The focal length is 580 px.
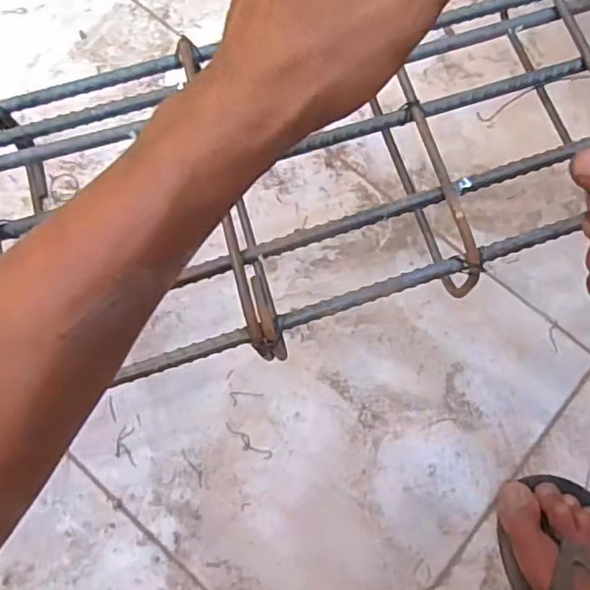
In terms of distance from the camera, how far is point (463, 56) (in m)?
0.663

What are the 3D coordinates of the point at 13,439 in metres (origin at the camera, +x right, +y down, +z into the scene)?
(-0.093, 0.048, 0.203)

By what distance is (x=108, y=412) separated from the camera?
0.575m

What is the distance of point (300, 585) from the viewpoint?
20.48 inches

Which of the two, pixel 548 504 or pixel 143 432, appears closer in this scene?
pixel 548 504

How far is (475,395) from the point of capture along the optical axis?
1.842ft

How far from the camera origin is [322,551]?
52.8 cm

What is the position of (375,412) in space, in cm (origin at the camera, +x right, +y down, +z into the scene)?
(8.0, 11.4, 56.2)

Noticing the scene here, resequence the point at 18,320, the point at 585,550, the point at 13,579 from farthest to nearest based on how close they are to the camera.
the point at 13,579 > the point at 585,550 > the point at 18,320

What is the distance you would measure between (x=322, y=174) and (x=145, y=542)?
1.328ft

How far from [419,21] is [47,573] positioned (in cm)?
54.4

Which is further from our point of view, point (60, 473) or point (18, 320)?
point (60, 473)

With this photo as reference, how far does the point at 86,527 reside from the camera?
548 millimetres

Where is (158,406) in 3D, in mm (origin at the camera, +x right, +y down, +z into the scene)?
(-129, 107, 575)

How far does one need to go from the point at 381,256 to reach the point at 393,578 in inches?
12.03

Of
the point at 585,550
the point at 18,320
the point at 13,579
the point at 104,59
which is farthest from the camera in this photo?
the point at 104,59

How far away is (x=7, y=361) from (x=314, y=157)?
491mm

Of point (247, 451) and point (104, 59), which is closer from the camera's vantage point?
point (247, 451)

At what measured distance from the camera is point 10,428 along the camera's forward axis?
199 millimetres

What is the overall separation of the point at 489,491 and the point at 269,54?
1.500 ft

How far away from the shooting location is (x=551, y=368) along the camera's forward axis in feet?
1.856

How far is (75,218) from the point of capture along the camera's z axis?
21.2 centimetres

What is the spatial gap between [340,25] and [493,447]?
0.443 metres
